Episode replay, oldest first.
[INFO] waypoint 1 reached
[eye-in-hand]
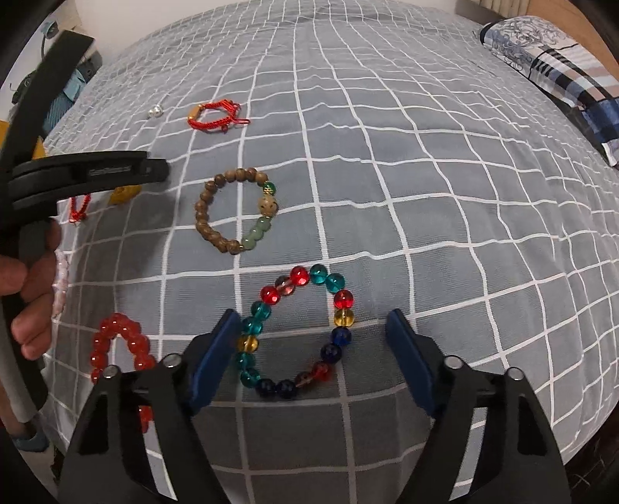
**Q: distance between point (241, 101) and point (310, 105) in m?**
I'd say 0.077 m.

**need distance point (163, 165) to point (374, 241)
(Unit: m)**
Estimated: 0.167 m.

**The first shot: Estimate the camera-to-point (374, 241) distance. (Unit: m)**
0.131 m.

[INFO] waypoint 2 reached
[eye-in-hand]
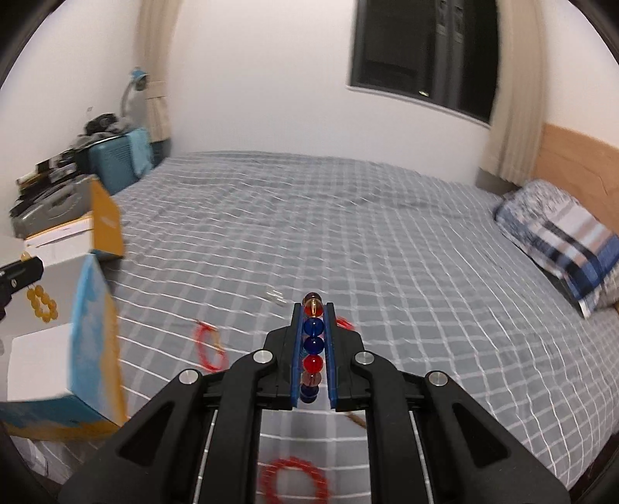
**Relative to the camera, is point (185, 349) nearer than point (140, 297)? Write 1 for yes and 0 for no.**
1

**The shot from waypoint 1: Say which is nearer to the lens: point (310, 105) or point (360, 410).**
Point (360, 410), I think.

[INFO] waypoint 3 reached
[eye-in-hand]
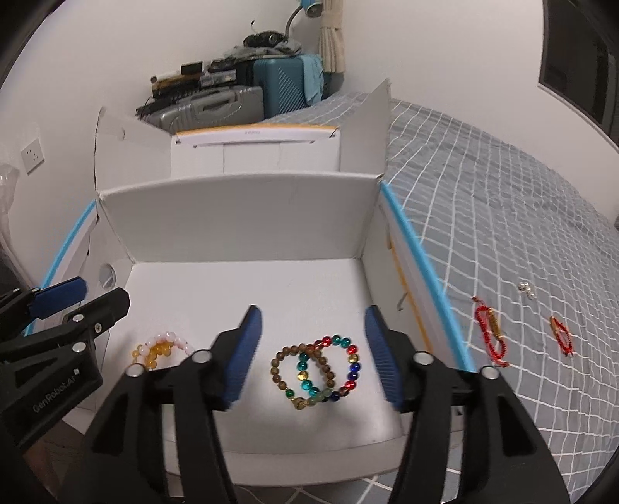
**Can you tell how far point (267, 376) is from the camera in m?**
Approximately 0.202 m.

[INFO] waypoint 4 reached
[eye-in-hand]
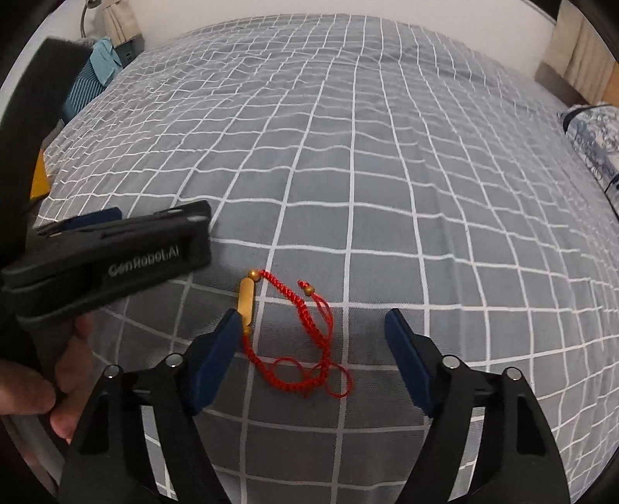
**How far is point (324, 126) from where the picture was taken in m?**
About 0.235 m.

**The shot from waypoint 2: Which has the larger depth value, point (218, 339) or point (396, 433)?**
Looks like point (218, 339).

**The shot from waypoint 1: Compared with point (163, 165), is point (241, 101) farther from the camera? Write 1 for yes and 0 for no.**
1

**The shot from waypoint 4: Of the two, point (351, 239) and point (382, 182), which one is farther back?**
Point (382, 182) is more distant.

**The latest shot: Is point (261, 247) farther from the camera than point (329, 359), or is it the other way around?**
That would be point (261, 247).

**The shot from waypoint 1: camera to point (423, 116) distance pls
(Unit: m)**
Point (423, 116) sits about 0.179 m away.

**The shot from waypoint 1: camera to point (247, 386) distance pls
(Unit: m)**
Approximately 0.098 m.

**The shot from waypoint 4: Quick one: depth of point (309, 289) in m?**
About 0.138 m from the camera.

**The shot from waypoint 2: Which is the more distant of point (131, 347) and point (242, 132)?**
Point (242, 132) lies farther out.

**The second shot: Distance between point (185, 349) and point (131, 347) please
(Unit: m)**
Just about 0.091 m.

